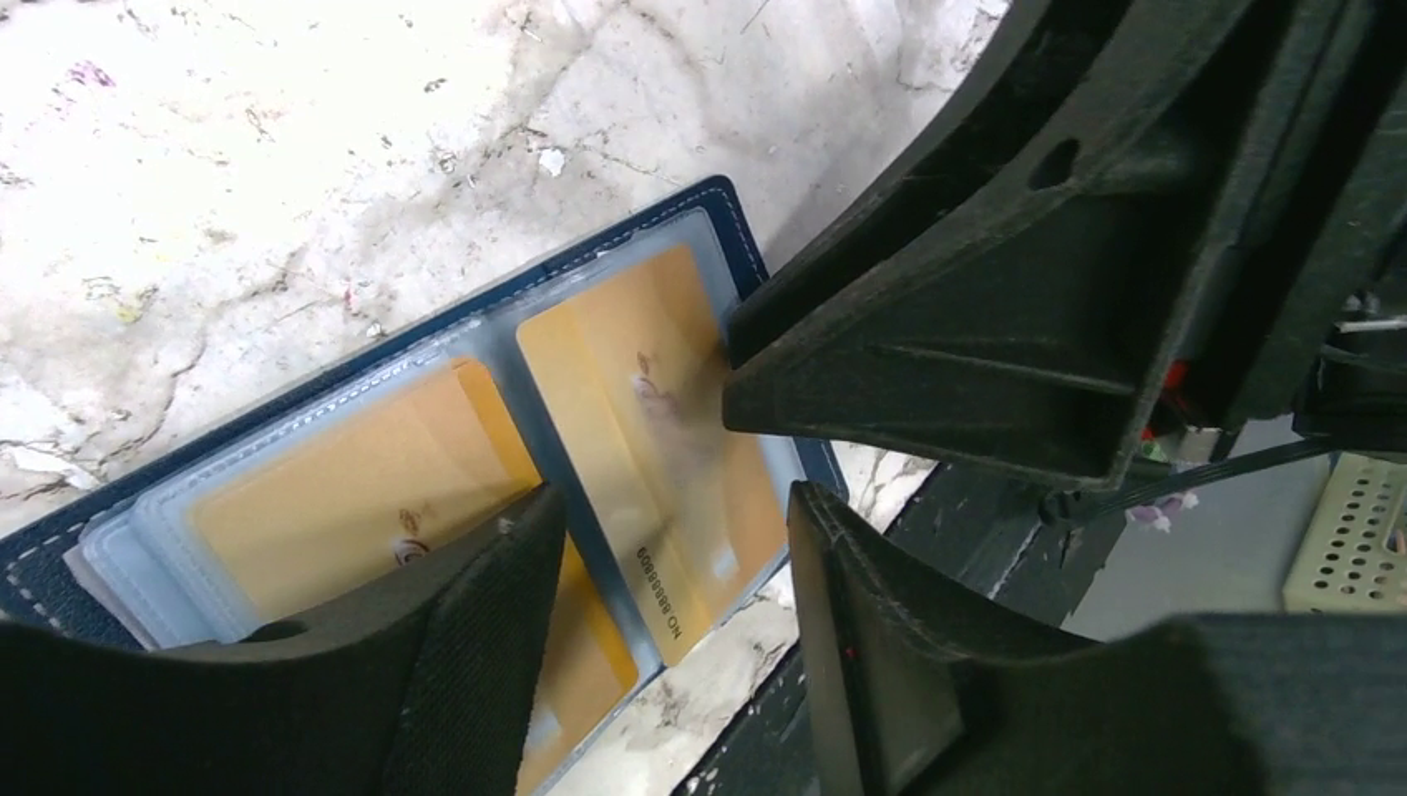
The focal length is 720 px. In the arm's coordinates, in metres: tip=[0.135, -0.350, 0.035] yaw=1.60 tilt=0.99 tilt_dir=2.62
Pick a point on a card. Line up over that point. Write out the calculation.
Card: at (623, 347)
Where the gripper would land: (636, 486)
Offset right in the picture ≈ -0.002 m
Offset up in the picture ≈ 0.031 m
Picture right, in the arm's axes = (cos(yaw), sin(yaw)) = (cos(1.60), sin(1.60)) = (-0.029, 1.000)
Picture up, in the arm's axes = (-sin(yaw), cos(yaw)) = (-1.000, -0.029)
Move = offset right × picture right + offset up × picture up = -0.002 × (-0.029, 1.000) + 0.031 × (-1.000, -0.029) = (-0.031, -0.003) m
New position = tip + move = (0.135, -0.350) + (-0.031, -0.003) = (0.104, -0.353) m
Distance to move = √((-0.031)² + (-0.003)²) = 0.031 m
Lined up before the move (within 0.02 m)? 0.031 ≥ 0.02, so no
